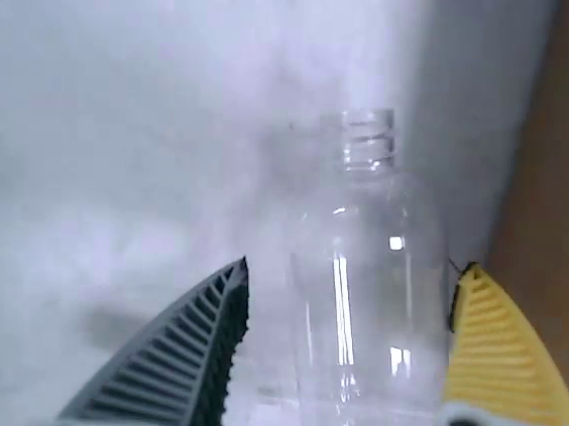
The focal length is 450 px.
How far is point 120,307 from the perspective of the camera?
5.85 inches

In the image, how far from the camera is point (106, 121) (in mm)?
128

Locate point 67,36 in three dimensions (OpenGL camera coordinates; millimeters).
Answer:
(-58, 47, -121)

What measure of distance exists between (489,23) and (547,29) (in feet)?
0.051

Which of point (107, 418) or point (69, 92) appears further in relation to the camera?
point (69, 92)

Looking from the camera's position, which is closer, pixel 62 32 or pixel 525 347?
pixel 525 347

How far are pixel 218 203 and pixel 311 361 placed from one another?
0.063 metres

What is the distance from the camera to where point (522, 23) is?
119 millimetres

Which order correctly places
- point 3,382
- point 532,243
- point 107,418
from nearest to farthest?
point 107,418 < point 532,243 < point 3,382

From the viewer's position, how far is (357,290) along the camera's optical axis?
0.146 m

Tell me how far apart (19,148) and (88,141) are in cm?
2.0

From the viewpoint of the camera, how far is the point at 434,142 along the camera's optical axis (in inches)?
5.12

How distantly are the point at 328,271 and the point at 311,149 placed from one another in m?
0.040

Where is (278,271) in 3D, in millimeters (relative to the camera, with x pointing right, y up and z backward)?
(-2, -19, -144)

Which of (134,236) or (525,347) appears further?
(134,236)

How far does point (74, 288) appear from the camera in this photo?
0.146m

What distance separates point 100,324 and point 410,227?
0.343 ft

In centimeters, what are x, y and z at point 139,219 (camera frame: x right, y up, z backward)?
(-4.4, -0.2, -13.8)

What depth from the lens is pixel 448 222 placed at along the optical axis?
138mm

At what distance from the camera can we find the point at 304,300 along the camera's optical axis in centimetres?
14.8

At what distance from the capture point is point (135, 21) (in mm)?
120

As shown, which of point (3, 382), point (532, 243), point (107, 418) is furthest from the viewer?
point (3, 382)

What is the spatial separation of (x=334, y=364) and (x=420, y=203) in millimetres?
62
